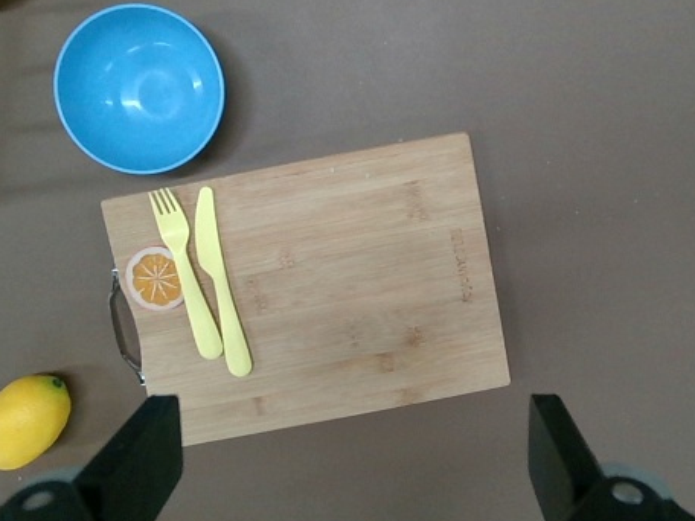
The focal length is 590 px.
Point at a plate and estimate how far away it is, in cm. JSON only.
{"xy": [139, 86], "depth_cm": 50.6}
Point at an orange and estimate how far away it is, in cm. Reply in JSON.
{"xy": [153, 284], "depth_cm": 52.2}
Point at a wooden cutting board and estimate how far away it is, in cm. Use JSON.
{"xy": [355, 253], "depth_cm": 52.8}
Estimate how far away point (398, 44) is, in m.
0.524
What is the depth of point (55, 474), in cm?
54.5
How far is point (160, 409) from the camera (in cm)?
14.0
